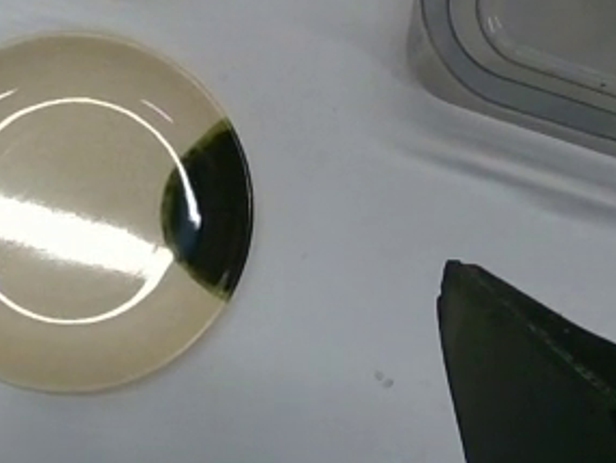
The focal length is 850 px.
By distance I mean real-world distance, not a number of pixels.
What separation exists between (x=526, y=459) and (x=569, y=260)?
33.1 cm

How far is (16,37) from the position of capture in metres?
0.361

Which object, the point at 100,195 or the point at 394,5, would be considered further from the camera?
the point at 394,5

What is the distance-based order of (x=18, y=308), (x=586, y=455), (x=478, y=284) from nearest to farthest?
1. (x=586, y=455)
2. (x=478, y=284)
3. (x=18, y=308)

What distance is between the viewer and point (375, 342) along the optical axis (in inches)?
15.51

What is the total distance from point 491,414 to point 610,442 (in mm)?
38

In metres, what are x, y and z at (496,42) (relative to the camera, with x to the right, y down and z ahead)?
(0.093, -0.094, 0.425)

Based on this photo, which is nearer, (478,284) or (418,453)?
(478,284)

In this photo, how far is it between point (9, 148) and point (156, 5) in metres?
0.093

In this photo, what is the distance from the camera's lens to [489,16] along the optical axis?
16.69 inches

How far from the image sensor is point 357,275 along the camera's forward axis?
1.294 ft

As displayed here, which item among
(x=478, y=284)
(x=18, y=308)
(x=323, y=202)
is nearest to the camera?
(x=478, y=284)

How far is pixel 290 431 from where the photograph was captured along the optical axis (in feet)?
1.249

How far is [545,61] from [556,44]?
0.011 m

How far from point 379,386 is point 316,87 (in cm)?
14.0

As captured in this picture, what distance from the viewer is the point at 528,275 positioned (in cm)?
41.6

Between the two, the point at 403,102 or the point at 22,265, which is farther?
the point at 403,102

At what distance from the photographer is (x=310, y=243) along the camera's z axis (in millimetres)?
390

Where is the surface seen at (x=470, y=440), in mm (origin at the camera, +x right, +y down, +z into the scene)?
(24, 32, 133)

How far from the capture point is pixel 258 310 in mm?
381

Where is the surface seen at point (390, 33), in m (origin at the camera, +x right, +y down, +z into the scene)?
(0.039, -0.096, 0.409)

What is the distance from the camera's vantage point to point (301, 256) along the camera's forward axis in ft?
1.273

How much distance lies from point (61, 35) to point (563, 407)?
309mm
